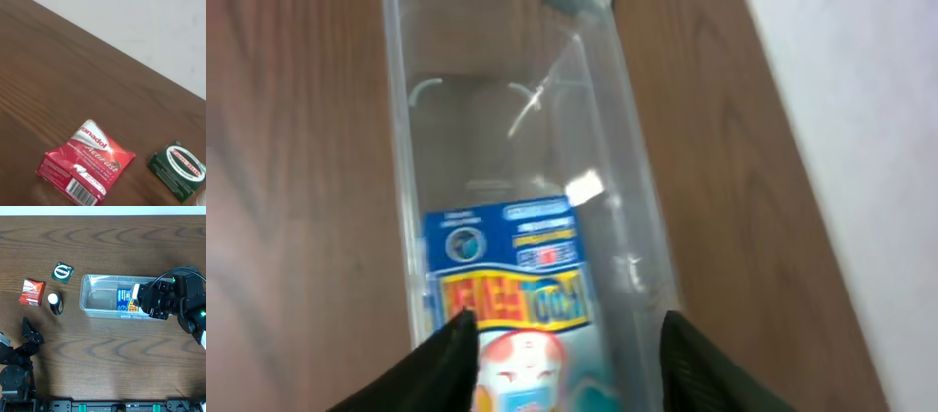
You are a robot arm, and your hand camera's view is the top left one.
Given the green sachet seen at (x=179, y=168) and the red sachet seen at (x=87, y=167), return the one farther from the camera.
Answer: The green sachet.
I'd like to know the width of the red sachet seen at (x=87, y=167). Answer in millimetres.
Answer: 62 millimeters.
